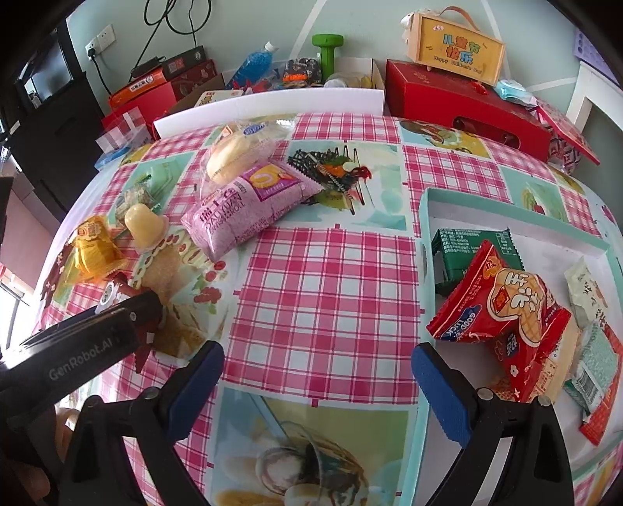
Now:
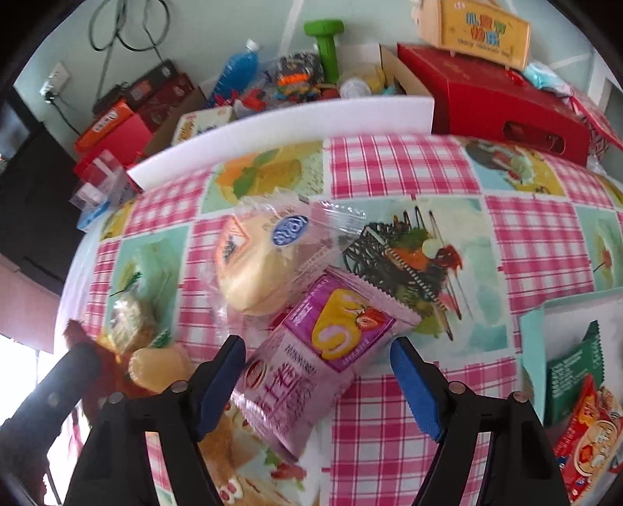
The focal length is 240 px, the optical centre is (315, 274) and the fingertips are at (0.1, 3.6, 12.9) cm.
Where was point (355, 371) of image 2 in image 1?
[273, 212]
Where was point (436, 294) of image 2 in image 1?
[347, 189]
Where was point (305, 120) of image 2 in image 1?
[289, 99]
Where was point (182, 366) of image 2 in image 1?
[161, 226]
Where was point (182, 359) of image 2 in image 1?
[163, 222]
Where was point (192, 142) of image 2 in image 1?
[207, 106]
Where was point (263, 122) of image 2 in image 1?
[260, 97]
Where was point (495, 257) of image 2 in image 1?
[402, 177]
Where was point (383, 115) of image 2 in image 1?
[346, 99]
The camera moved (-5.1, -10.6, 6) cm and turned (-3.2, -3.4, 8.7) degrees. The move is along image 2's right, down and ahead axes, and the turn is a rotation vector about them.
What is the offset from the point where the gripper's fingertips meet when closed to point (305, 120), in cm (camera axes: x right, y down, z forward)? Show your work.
Same point in image 1: (289, 99)
Lens distortion: too large to triangulate
Estimated depth ≈ 20.6 cm
Right of the camera ≈ -1.1 cm
Down from the camera ≈ -15.6 cm
Offset = (right, down, depth) − fingertips = (-1.1, -15.6, 20.6) − (0.1, 3.6, 12.9) = (-1.2, -19.2, 7.7) cm
Would closing now pinch that exact spot? no
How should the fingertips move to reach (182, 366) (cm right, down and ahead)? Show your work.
Same point in image 1: (161, 226)
Lens distortion: too large to triangulate
Estimated depth ≈ 14.5 cm
Right of the camera ≈ -9.7 cm
Down from the camera ≈ 6.6 cm
Offset = (right, down, depth) − fingertips = (-9.7, 6.6, 14.5) − (0.1, 3.6, 12.9) = (-9.8, 3.0, 1.6) cm
Would closing now pinch that exact spot? no
